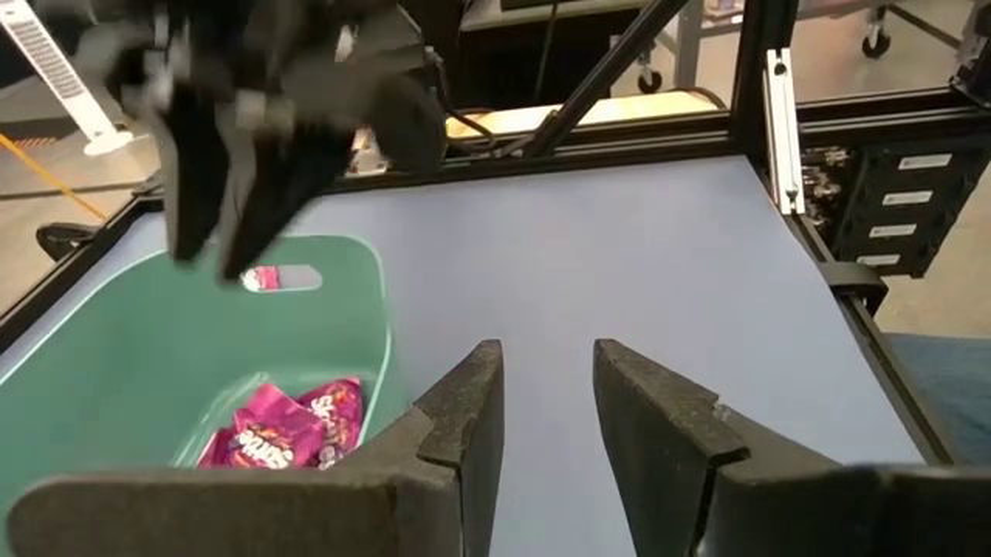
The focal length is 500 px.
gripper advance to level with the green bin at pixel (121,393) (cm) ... 17.3
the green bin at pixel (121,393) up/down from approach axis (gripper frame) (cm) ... 11.7 down
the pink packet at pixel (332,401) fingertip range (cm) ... 28.0
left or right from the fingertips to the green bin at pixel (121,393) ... left
